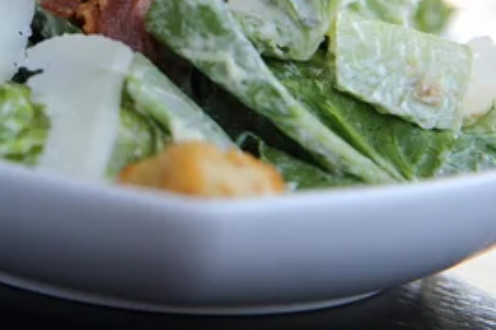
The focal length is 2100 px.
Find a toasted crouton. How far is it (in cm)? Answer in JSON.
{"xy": [204, 172], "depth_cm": 41.8}
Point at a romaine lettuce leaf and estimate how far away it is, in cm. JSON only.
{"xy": [247, 69], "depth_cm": 46.1}
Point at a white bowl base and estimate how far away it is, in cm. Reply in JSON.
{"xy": [135, 304], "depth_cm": 46.1}
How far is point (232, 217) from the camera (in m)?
0.402
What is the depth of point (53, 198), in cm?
41.5
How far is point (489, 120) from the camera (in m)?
0.510
